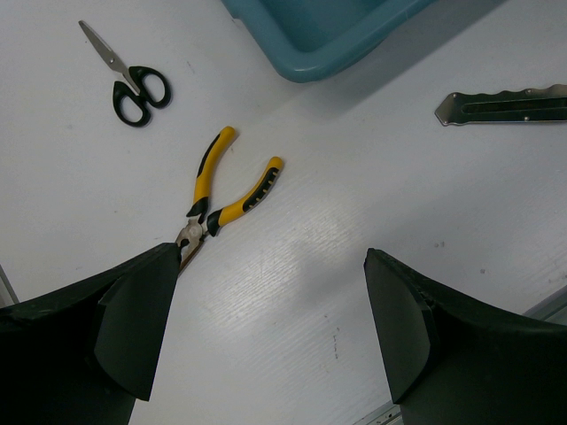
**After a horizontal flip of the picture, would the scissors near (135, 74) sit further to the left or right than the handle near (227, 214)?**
right

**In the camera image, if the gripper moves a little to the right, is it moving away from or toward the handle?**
away from

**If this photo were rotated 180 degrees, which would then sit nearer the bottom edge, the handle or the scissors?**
the scissors

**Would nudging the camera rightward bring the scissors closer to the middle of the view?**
no

